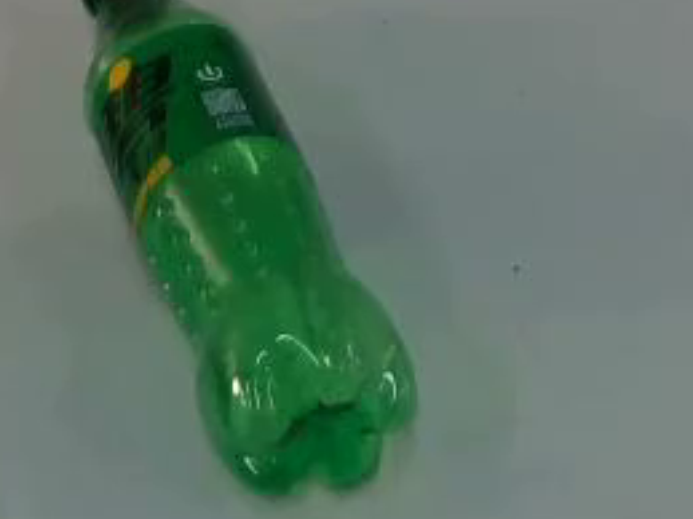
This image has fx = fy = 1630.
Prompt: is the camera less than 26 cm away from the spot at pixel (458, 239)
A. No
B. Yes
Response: A

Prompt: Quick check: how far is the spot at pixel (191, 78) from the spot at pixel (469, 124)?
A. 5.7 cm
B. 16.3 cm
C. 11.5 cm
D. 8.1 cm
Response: C

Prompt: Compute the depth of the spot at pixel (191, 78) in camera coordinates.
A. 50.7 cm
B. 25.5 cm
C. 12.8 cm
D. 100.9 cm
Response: A

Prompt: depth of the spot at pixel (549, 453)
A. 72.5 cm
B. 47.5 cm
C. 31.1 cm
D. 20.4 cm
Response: B

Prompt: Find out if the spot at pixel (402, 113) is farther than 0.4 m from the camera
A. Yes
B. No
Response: A

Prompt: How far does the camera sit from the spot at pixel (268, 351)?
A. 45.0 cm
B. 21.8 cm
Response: A

